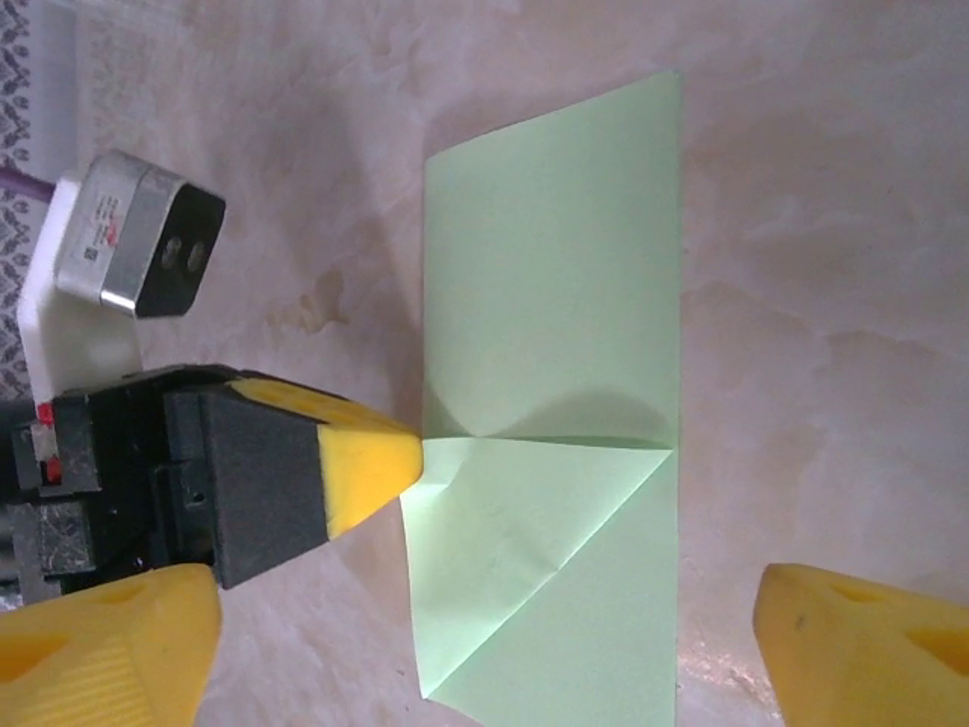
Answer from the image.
For the paper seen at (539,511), what's the left/right correction for the gripper? Answer in millimetres. Number only. Use signs: + is right.
+16

Tell me how much farther the gripper must advance to line up with the paper. Answer in millimetres. Number only.
77

